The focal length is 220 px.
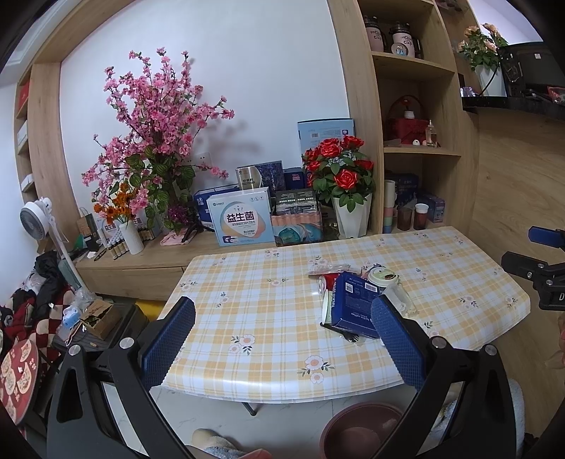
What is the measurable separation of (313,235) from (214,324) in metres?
0.51

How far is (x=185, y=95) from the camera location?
2.968 ft

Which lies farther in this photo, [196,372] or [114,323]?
[114,323]

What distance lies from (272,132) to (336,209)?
52.7 cm

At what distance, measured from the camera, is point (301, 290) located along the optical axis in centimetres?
62.5

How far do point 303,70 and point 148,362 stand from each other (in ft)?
3.95

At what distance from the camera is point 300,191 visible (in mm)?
983

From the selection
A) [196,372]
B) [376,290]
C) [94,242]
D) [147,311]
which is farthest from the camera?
[94,242]

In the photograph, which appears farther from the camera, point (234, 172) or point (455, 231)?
point (234, 172)

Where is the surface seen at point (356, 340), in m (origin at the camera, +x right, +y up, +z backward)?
(0.173, -0.241, -0.434)

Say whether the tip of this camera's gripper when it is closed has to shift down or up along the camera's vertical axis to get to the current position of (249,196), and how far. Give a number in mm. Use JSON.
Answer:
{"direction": "up", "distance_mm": 195}

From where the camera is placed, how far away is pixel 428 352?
2.42 inches

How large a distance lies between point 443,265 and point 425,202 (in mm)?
493

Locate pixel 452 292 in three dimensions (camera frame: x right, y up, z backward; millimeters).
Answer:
(504, -170, -478)

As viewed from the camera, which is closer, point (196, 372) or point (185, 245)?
point (196, 372)

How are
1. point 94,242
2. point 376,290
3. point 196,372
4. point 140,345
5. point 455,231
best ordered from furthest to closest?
1. point 94,242
2. point 455,231
3. point 376,290
4. point 196,372
5. point 140,345

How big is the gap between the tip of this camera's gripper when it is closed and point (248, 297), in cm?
53.0

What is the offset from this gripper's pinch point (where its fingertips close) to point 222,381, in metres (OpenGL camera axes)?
(-0.126, -0.283, -0.250)

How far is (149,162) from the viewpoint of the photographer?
36.99 inches

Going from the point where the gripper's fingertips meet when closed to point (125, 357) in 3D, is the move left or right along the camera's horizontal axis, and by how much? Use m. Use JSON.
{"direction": "left", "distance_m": 0.058}

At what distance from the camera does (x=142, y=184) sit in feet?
2.61

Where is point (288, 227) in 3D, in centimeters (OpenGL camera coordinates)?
(2.9, 3.0, -86.4)

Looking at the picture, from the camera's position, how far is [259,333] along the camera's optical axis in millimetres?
498

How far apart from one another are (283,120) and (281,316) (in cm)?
91.4

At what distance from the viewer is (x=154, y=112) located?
67.1 centimetres

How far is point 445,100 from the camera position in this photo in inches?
24.62

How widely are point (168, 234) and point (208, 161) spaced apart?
49.0 centimetres
